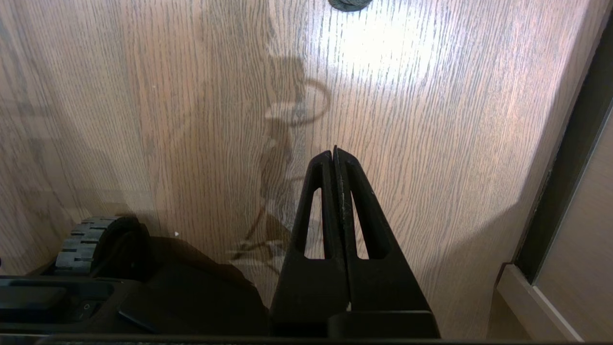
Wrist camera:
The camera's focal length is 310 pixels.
(1) Can you see whether the spot at (x=225, y=322) or the spot at (x=243, y=261) is farther from the camera?
Solution: The spot at (x=243, y=261)
(2) Estimate the camera's range to the spot at (x=519, y=180).
Solution: 486mm
(3) What distance separates the spot at (x=439, y=244) from the camera?
Solution: 538mm
(4) Let me know whether the spot at (x=470, y=192) is farther from the camera than 1000mm.
Solution: No
(5) If I'm looking through this camera, how far away is the spot at (x=249, y=261)?
Solution: 558mm
(6) Looking at this photo, what's the depth of the spot at (x=514, y=96)?
Solution: 433mm
